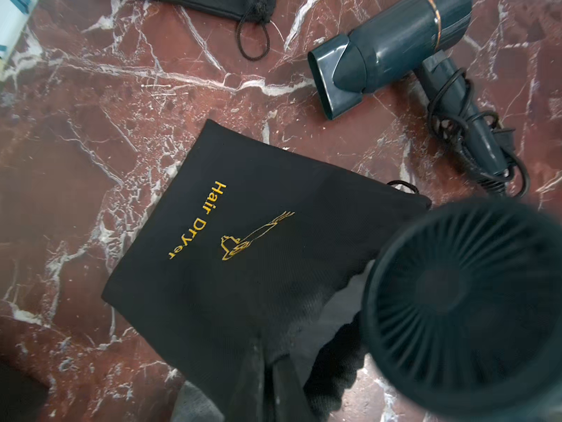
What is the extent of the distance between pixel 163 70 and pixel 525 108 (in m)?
0.441

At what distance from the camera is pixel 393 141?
11.42 inches

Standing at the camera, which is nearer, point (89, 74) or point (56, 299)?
point (56, 299)

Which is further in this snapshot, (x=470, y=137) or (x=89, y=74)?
(x=89, y=74)

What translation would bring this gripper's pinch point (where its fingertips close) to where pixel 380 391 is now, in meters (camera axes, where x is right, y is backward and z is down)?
(0.113, -0.168, 0.133)

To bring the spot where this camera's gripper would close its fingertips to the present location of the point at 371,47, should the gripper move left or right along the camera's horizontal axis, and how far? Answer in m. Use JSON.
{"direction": "right", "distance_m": 0.092}

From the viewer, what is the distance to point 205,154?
27.4 cm

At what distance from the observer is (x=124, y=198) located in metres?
0.267

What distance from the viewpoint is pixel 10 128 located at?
268 mm

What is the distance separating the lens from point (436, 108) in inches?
10.52

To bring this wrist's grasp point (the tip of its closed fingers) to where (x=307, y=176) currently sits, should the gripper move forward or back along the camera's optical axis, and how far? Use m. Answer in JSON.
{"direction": "forward", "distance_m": 0.168}

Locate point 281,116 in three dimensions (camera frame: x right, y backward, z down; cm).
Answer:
(-0.1, -28.5, -10.7)

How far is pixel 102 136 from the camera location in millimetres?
271

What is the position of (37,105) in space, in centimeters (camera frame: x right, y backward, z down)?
(-30.0, -27.1, -12.1)

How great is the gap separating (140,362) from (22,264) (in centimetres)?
17.5

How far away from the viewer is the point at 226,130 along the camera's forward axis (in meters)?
0.278

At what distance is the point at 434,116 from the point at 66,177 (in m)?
0.429

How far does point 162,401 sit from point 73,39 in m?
0.418

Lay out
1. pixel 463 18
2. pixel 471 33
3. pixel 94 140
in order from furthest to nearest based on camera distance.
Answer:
pixel 471 33 > pixel 94 140 > pixel 463 18

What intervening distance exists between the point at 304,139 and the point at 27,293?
1.186ft

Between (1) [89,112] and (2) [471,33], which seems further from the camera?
(2) [471,33]

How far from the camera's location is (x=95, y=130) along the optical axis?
0.271m

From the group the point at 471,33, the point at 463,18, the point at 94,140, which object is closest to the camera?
the point at 463,18

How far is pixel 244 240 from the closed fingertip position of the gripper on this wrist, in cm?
13.8

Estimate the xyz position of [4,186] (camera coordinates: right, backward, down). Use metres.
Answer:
(-0.331, -0.262, -0.027)

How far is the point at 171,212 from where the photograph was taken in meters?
0.261

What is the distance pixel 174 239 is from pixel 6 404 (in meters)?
0.206
